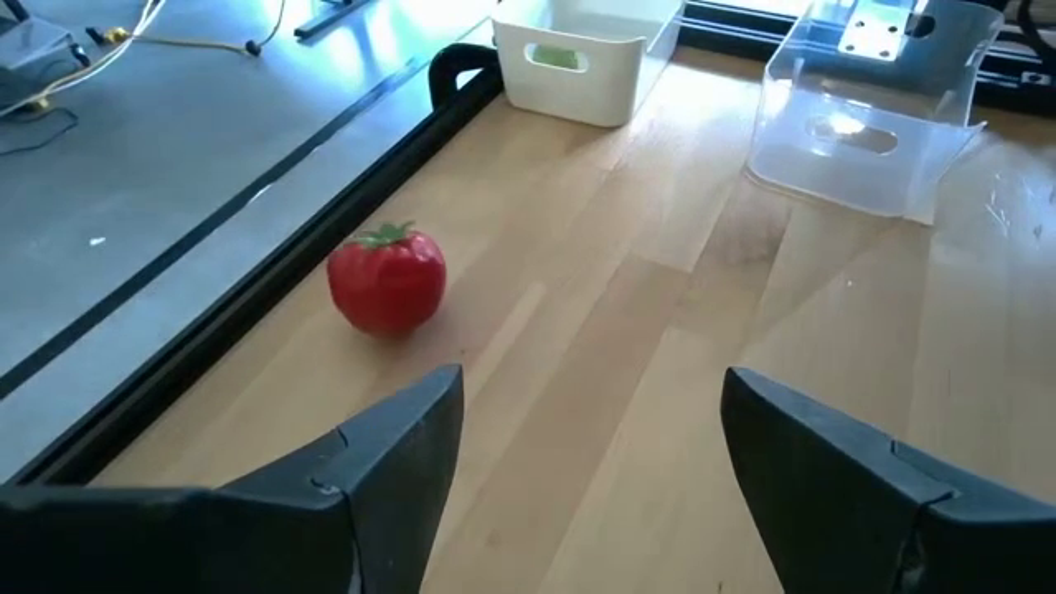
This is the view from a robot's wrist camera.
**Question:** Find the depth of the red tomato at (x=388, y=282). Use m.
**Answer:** Approx. 0.296m.

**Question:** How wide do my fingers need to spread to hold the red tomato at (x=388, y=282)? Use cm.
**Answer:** Approx. 6.8cm.

